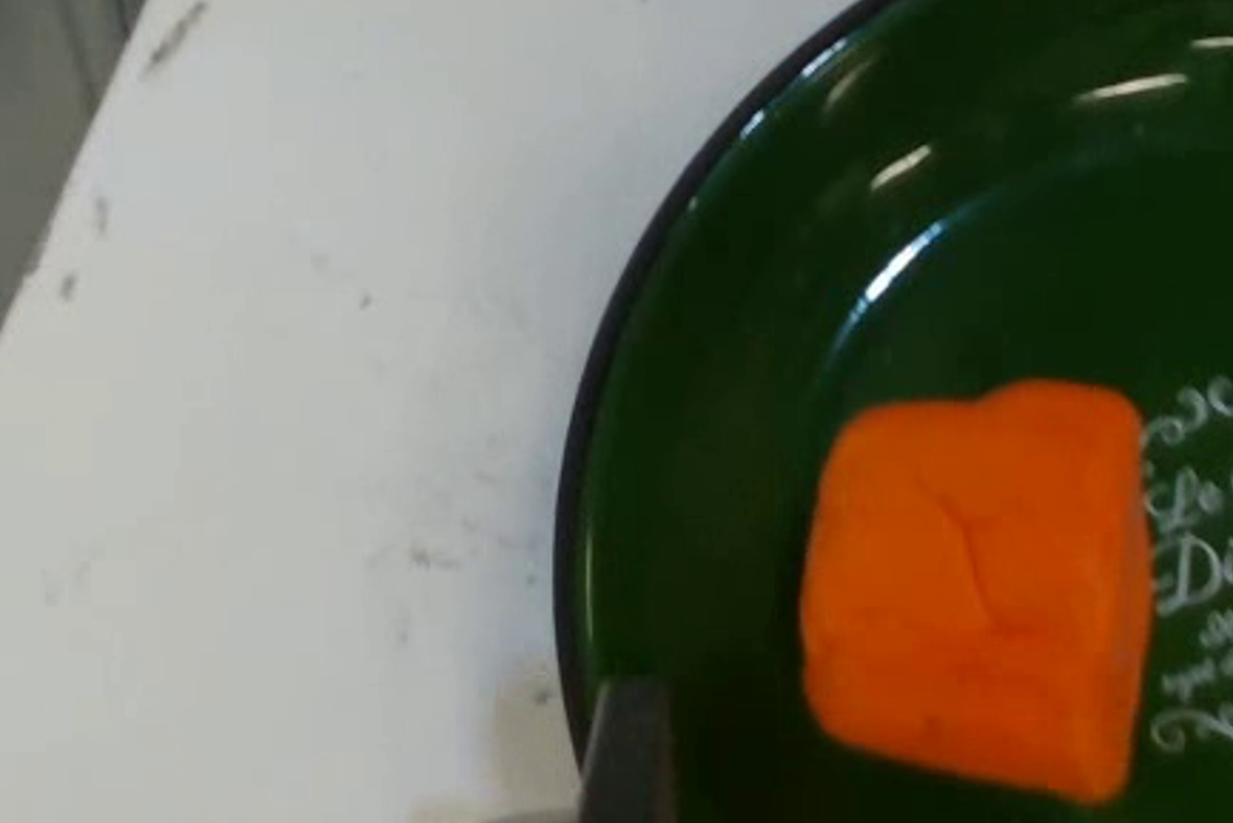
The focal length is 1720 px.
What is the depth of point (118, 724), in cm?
33.1
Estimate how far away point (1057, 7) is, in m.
0.30
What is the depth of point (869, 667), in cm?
25.2
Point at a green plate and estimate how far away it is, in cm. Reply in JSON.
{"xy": [758, 254], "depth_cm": 30.3}
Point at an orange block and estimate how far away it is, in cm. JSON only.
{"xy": [983, 585], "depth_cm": 24.7}
